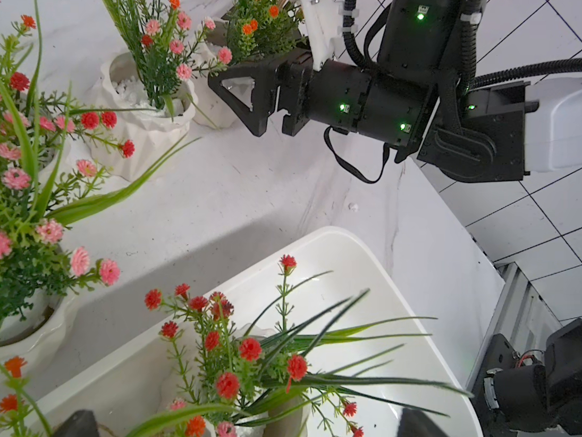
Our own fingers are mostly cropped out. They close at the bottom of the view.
The axial distance from the jaws to the potted gypsophila near column 143, row 84 is 251mm.
The axial distance from the jaws to the pot near column 154, row 131 is 239mm.
The tool-frame vertical offset from the gripper line to the pot near column 154, row 131 comes out to 16mm up.
To bring the tool in line with the pot near column 154, row 131, nudge it left.
